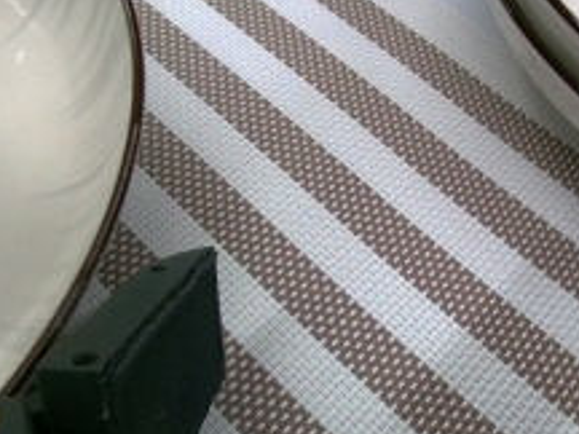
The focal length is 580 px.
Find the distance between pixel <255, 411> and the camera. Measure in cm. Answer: 10.9cm
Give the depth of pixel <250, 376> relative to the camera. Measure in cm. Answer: 11.3cm
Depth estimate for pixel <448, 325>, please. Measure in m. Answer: 0.115m
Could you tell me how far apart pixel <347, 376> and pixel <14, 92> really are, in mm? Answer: 95mm
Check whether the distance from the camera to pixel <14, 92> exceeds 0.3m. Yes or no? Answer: no
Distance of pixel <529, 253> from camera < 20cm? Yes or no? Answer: yes
